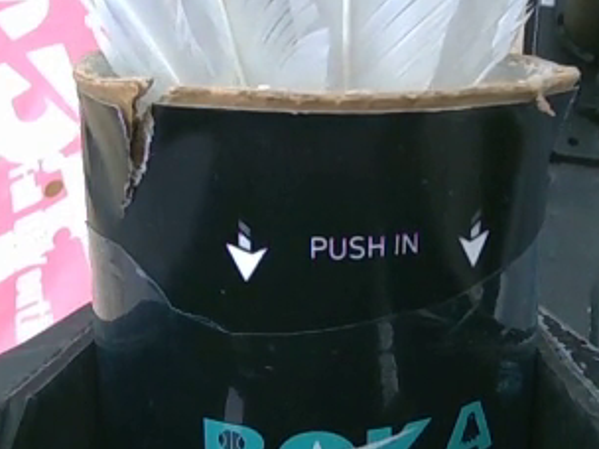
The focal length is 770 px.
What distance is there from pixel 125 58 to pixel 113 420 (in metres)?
0.048

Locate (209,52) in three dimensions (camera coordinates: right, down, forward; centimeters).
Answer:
(-1.1, -2.1, 9.5)

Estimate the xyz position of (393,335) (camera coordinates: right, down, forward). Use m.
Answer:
(0.010, 0.012, 0.085)

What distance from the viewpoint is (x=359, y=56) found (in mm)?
92

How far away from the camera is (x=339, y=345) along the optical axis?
85mm

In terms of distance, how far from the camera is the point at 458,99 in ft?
0.257

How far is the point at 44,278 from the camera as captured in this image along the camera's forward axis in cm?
40.1

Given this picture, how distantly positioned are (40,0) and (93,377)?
46.1 centimetres

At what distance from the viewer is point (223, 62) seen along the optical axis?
95mm

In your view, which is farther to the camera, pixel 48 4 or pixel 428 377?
pixel 48 4

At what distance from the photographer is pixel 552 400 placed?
99mm

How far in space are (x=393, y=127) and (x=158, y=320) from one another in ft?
0.118

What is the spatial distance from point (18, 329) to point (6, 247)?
53 millimetres

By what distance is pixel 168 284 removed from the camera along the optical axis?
0.088 metres

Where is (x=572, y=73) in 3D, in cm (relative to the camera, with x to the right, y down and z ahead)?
(3.4, -1.9, 9.2)

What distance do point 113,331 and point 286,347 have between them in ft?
0.087

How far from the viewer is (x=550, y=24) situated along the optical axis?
493 mm

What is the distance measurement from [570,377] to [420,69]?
0.043m

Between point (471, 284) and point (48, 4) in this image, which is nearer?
point (471, 284)

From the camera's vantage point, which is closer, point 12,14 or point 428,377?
point 428,377

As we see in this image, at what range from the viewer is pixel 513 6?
9.2 cm
